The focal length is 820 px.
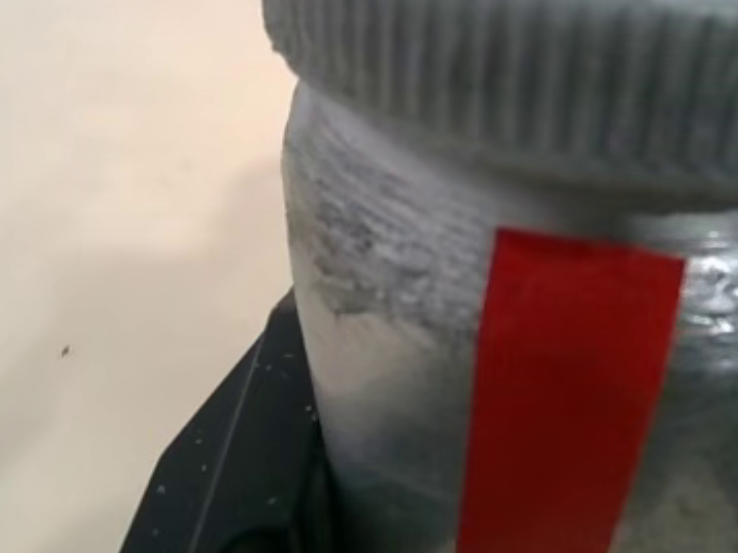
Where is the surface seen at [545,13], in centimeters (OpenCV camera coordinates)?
(1.0, -1.6, 4.7)

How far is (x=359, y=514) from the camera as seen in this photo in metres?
0.06

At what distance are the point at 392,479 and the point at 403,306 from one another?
0.01 metres

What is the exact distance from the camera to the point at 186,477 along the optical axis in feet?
0.21

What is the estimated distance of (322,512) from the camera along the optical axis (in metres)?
0.06

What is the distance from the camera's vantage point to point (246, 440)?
0.07 m

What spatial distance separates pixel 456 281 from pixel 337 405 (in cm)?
1.3

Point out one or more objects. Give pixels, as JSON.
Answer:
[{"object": "jar", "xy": [602, 417]}]

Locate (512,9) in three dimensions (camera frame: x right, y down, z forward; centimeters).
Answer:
(0.9, -1.6, 4.7)

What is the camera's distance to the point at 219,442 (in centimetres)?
6.6

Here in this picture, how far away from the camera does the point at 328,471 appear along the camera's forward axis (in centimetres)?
6.5

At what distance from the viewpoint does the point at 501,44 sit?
0.160 feet

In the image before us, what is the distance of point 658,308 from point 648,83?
0.02 meters

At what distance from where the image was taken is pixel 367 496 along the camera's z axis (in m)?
0.06
